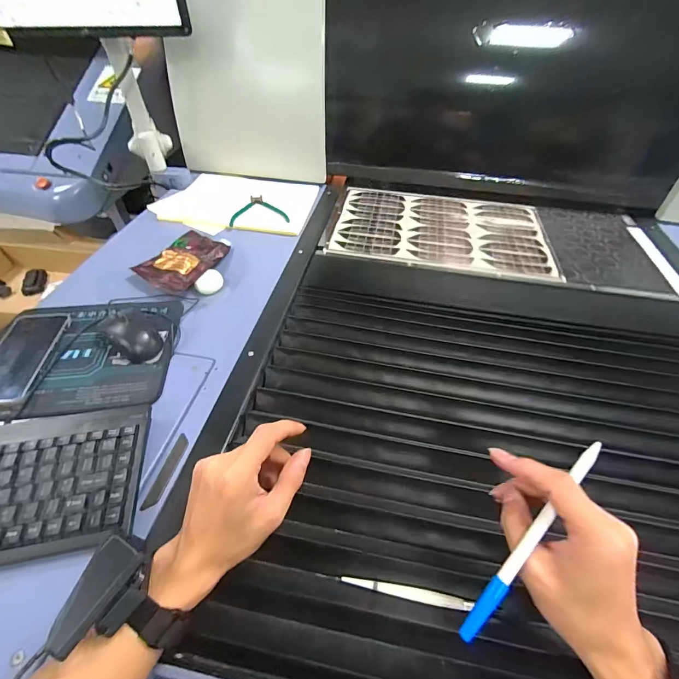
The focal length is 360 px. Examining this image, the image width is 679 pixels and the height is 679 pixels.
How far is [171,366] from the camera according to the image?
1.624 ft

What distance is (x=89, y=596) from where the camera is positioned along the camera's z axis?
0.788 ft

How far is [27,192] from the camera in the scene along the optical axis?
3.909 feet

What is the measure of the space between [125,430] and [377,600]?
31.6cm

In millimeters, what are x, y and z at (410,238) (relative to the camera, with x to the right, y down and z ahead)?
(150, -214, 750)

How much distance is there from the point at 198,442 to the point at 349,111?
3.213 ft

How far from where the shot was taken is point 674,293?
2.079 feet

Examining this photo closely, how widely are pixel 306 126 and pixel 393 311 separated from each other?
0.55 metres

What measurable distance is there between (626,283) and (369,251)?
47.6 centimetres

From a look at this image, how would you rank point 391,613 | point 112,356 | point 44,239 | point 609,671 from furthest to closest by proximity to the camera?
point 44,239 → point 112,356 → point 391,613 → point 609,671

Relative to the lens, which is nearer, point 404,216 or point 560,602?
point 560,602

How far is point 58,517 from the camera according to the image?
0.34 meters

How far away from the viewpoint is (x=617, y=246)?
0.74 m

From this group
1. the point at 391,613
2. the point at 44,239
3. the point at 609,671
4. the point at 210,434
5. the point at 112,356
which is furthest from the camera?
the point at 44,239

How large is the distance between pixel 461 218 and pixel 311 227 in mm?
343

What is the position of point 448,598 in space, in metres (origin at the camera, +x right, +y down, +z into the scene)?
(0.101, 0.240, 0.330)

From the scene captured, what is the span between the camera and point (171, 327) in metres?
0.53

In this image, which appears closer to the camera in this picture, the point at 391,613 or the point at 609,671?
the point at 609,671

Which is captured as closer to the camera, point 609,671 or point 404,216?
point 609,671

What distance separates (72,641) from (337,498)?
0.24 metres

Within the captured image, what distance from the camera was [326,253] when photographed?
0.70 m

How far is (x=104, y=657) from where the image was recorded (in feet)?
0.80

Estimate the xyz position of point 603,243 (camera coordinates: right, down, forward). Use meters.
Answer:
(0.554, -0.203, 0.746)
